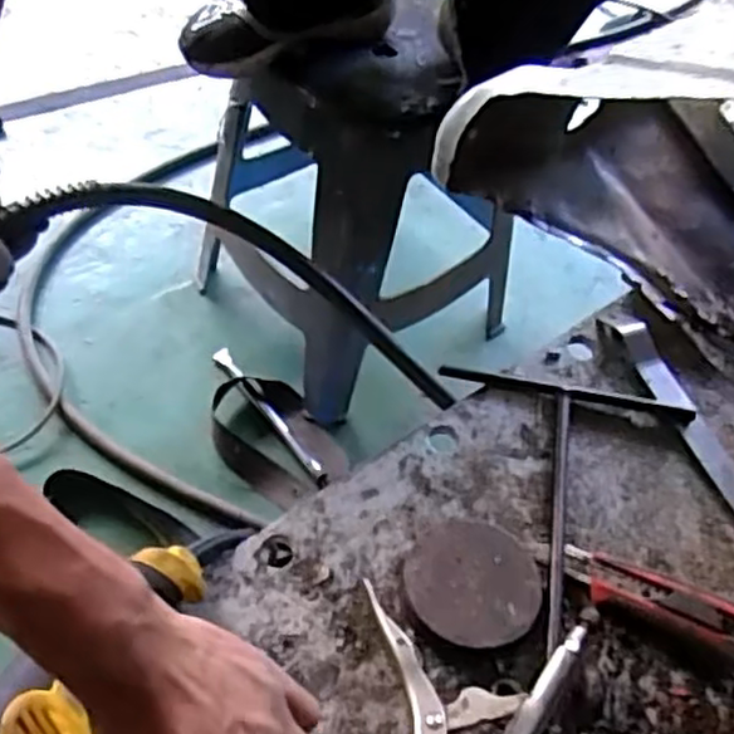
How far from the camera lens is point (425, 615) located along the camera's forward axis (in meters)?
0.515

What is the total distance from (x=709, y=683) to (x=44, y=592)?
0.400 metres

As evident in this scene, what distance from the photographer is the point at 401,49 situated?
1.060 m

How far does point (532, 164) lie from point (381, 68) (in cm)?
82.7

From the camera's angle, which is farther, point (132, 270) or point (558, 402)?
point (132, 270)

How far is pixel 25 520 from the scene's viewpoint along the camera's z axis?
351 mm

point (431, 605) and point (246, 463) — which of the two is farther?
point (246, 463)

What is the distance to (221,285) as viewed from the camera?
139.4 cm

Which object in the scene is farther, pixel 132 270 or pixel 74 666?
pixel 132 270

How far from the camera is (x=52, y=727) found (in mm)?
407

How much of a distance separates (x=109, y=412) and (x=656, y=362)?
817 mm

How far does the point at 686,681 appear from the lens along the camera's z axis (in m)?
0.537

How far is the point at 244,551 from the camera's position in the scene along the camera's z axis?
555 millimetres

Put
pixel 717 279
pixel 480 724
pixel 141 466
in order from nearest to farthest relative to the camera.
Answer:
pixel 717 279, pixel 480 724, pixel 141 466

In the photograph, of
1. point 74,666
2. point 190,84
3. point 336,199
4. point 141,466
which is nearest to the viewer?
point 74,666

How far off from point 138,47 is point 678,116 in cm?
181.7

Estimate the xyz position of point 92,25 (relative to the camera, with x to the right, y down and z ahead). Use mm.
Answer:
(-633, -787, 1911)

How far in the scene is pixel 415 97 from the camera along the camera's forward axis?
3.208ft

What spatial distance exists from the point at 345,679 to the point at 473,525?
0.125m

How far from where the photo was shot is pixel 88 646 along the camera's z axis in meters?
0.363

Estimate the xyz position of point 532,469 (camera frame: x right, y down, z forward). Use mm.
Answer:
(116, 72, 616)

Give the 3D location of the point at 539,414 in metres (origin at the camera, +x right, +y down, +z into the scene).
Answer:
(0.126, 0.034, 0.642)

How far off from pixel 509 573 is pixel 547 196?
1.135 ft
